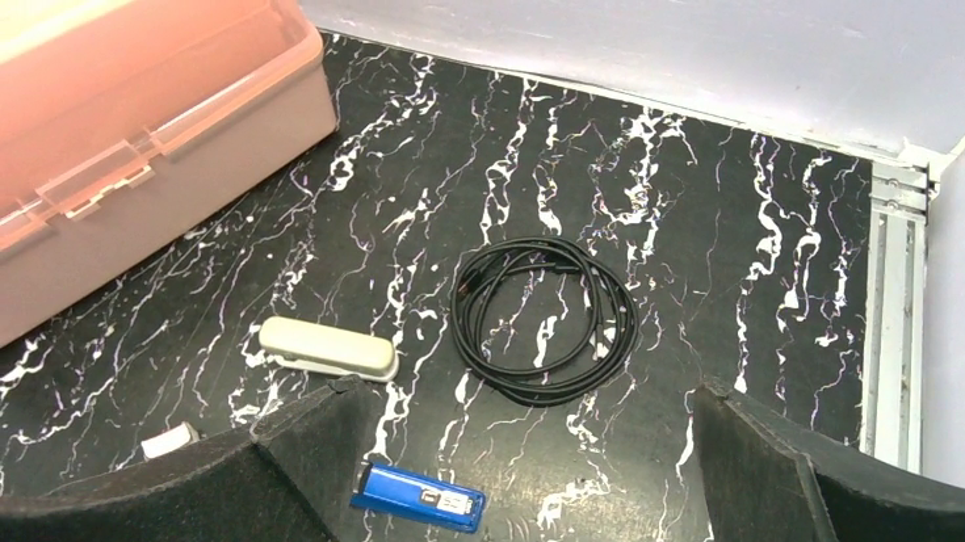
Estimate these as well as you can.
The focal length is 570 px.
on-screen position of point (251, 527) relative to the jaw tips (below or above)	below
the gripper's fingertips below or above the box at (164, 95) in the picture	below
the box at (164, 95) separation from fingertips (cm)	44.4
